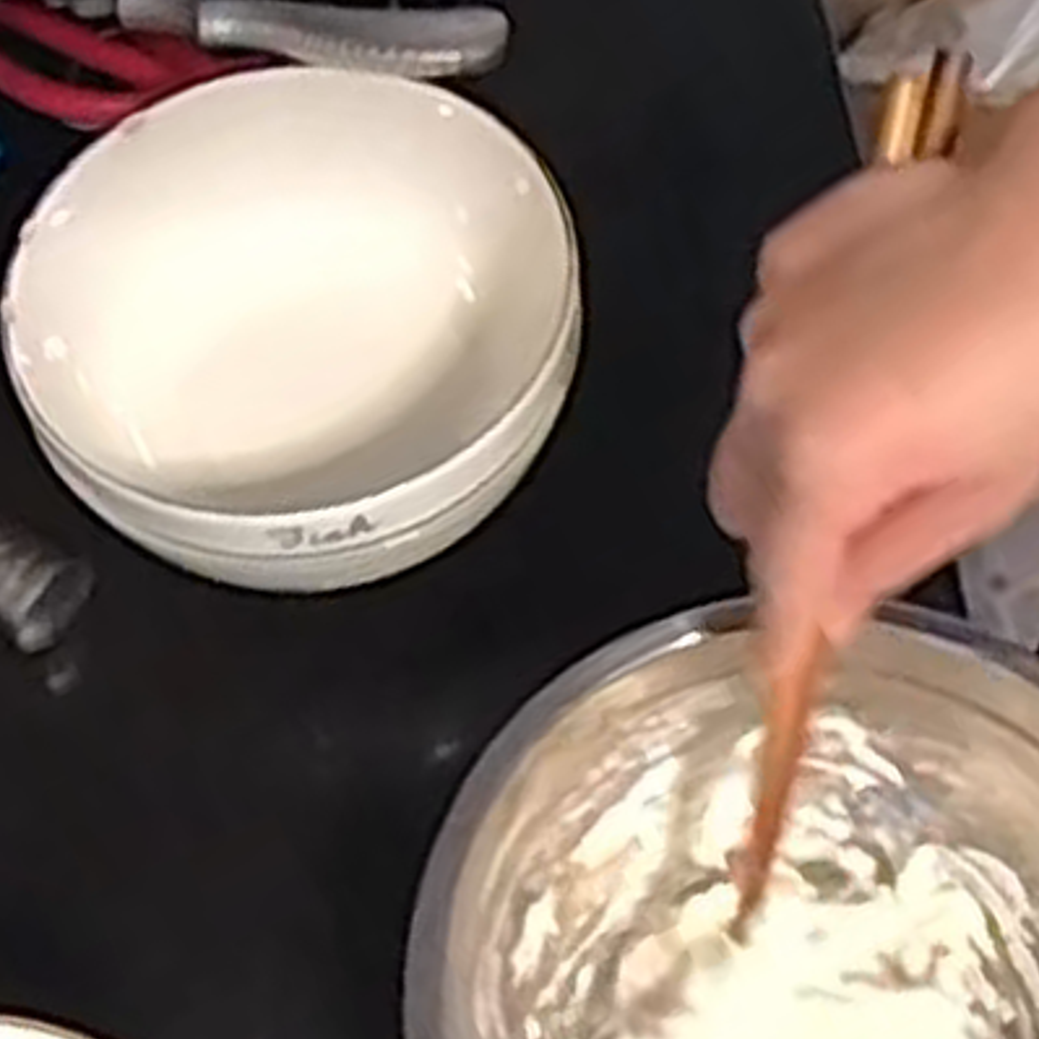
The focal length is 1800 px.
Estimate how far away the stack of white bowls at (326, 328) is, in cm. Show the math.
Edges: (0, 328), (584, 328)
True span ≈ 17.2 cm
Apparent span = 584 - 0 = 584 px
Distance from the camera = focal length * true span / apparent span = 1800 * 17.2 / 584 = 53.0 cm
